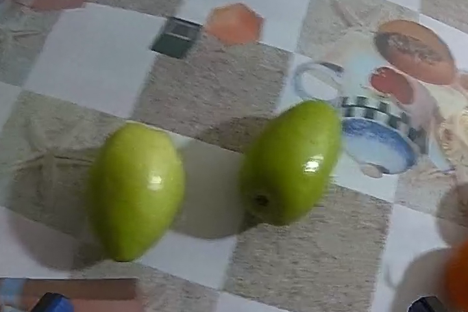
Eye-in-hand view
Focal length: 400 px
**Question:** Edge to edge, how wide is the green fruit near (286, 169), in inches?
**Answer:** About 1.3 inches.

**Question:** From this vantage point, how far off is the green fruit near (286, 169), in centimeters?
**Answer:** About 14.6 centimeters.

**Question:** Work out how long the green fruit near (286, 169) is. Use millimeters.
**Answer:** About 56 millimeters.

